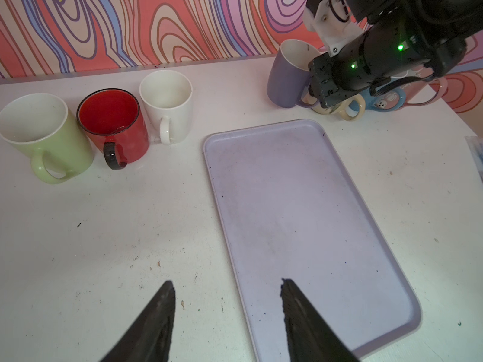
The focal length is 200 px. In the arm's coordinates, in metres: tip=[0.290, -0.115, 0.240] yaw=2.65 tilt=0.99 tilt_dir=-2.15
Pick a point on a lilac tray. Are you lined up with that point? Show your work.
Lilac tray: pixel (298, 219)
Where the gripper would land, going straight down: (207, 299)
Offset right in the picture ~ 0.155 m
Offset up in the picture ~ 0.115 m
Picture right, in the arm's axes = (cos(yaw), sin(yaw)) = (cos(2.65), sin(2.65)) = (-0.882, 0.472)
Picture up, in the arm's axes = (-sin(yaw), cos(yaw)) = (-0.472, -0.882)
Move = offset right * picture right + offset up * picture up = 0.155 * (-0.882, 0.472) + 0.115 * (-0.472, -0.882) = (-0.191, -0.028) m
Target = tip + move = (0.290, -0.115) + (-0.191, -0.028) = (0.099, -0.143) m
Length of the move = sqrt((-0.191)**2 + (-0.028)**2) = 0.193 m
Lined up (within 0.02 m)? 0.193 >= 0.02, so no
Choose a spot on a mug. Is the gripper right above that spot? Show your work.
Mug: pixel (285, 78)
Where the gripper would land, going straight down: (207, 299)
Offset right in the picture ~ 0.122 m
Offset up in the picture ~ 0.324 m
Picture right, in the arm's axes = (cos(yaw), sin(yaw)) = (cos(2.65), sin(2.65)) = (-0.882, 0.472)
Picture up, in the arm's axes = (-sin(yaw), cos(yaw)) = (-0.472, -0.882)
Move = offset right * picture right + offset up * picture up = 0.122 * (-0.882, 0.472) + 0.324 * (-0.472, -0.882) = (-0.261, -0.228) m
Target = tip + move = (0.290, -0.115) + (-0.261, -0.228) = (0.029, -0.343) m
Length of the move = sqrt((-0.261)**2 + (-0.228)**2) = 0.347 m
Lined up (within 0.02 m)? 0.347 >= 0.02, so no
